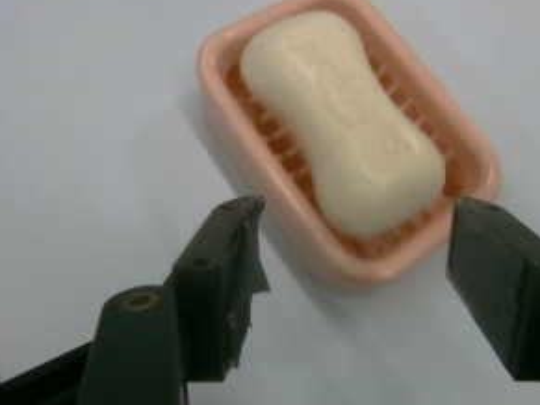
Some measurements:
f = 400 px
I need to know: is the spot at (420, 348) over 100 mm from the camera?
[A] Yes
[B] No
[A]
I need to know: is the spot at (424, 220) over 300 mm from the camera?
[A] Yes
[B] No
[B]
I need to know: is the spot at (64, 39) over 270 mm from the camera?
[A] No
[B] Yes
[A]
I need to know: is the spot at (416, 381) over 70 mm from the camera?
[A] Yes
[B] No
[A]
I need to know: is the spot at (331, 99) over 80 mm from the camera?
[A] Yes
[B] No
[A]
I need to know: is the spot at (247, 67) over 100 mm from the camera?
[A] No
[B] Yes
[B]
